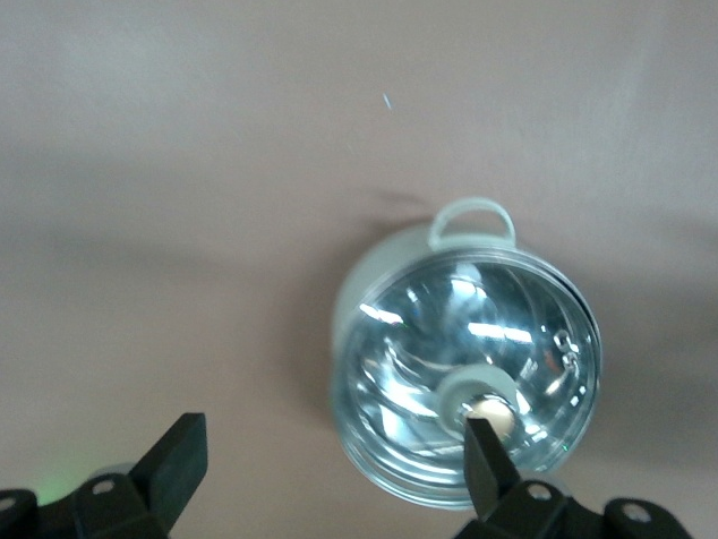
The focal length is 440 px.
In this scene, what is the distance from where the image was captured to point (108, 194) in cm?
47.0

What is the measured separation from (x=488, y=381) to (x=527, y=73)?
0.315 meters

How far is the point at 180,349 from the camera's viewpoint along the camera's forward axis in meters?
0.517

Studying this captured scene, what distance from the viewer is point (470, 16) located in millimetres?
432

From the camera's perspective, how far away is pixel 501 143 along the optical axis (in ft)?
1.519

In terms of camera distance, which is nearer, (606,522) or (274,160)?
(606,522)

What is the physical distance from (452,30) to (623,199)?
0.260m

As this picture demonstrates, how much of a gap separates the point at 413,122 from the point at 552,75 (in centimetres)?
14.9

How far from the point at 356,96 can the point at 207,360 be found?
0.343 m

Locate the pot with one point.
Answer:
(389,338)

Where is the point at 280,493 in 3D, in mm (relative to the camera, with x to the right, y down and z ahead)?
(-103, 294, 570)

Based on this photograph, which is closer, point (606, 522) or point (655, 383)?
point (606, 522)

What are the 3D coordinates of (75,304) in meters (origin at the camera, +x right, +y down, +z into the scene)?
(-0.325, 0.040, 0.501)

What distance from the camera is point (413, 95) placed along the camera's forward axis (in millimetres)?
450

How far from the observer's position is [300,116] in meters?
0.453

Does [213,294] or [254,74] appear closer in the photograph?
[254,74]

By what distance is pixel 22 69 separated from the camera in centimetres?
43.9

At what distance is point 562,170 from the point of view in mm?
471
